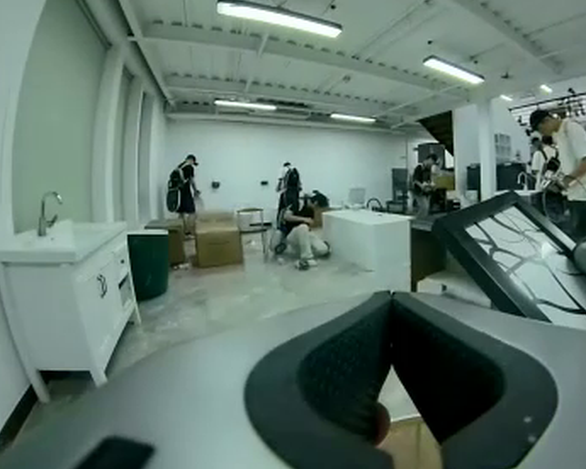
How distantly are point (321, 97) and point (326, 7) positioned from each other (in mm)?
2447

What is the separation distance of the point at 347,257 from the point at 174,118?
425.4 centimetres

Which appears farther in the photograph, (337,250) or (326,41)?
(337,250)

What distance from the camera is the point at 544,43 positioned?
61.36 inches

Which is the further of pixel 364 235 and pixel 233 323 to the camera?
pixel 364 235

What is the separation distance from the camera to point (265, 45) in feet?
9.061

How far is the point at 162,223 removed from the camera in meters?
3.753

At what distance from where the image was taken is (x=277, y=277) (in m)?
3.148

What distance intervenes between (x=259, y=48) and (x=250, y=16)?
0.973m

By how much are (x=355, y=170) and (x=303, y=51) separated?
9.168 ft

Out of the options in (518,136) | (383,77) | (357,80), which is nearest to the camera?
(383,77)

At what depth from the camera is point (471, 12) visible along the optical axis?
1.353 m

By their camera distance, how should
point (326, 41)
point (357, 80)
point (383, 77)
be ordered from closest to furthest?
point (326, 41), point (383, 77), point (357, 80)

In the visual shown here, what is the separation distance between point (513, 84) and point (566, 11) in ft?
6.312

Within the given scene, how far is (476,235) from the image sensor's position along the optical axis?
0.152 metres

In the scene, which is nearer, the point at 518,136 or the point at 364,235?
the point at 364,235

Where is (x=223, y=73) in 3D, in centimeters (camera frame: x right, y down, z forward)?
(-131.9, -253.1, 387.6)

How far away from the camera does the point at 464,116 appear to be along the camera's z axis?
387.5 centimetres

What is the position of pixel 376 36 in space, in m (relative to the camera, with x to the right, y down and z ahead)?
(0.859, -2.395, 2.402)

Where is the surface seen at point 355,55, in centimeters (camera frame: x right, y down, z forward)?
(73.4, -249.9, 296.3)

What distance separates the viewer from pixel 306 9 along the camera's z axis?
6.765 feet

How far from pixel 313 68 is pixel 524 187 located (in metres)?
4.166

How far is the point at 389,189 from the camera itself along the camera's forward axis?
5162mm
